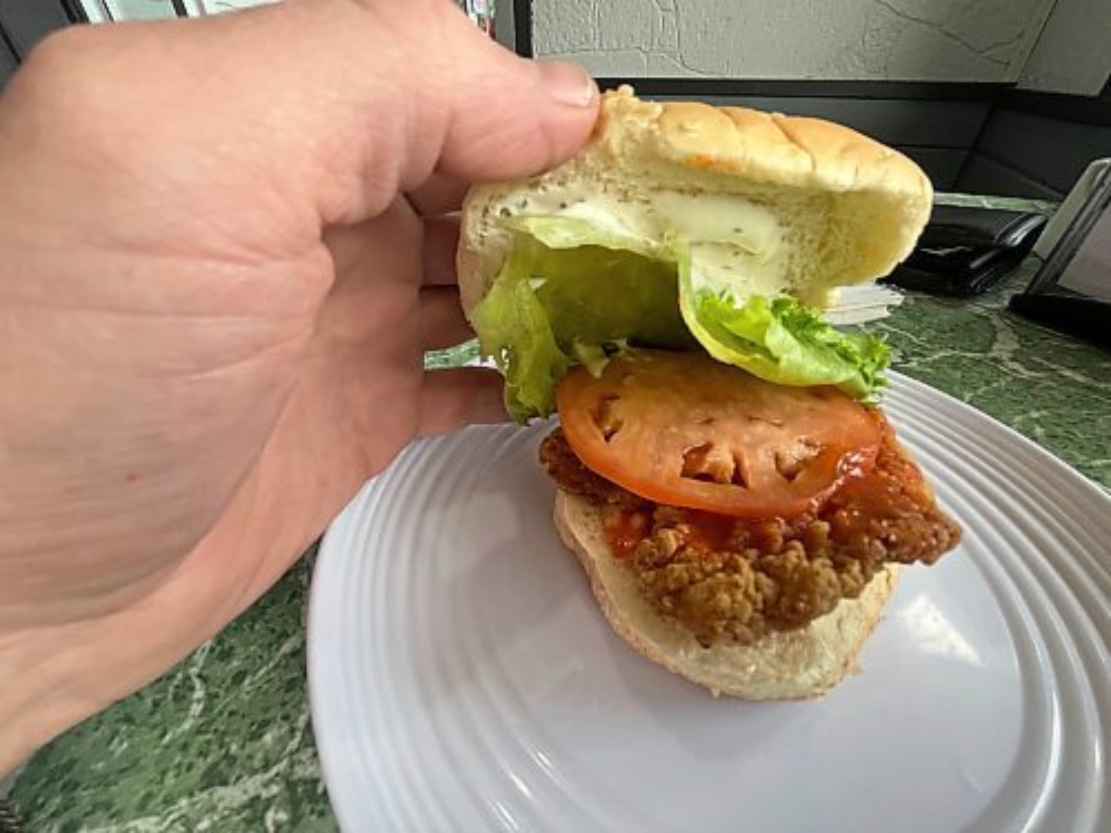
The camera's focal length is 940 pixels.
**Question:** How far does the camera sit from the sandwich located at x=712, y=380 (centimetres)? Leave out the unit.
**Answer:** 24.4

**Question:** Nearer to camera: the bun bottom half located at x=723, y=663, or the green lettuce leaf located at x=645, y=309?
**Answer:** bun bottom half

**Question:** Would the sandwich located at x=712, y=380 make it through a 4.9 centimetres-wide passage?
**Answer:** No

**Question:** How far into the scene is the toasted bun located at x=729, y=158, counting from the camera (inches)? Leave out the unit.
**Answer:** 8.2

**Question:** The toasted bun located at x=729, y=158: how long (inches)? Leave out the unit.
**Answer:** 4.2

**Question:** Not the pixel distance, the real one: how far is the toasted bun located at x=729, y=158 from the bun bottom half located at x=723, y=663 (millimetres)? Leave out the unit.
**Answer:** 115

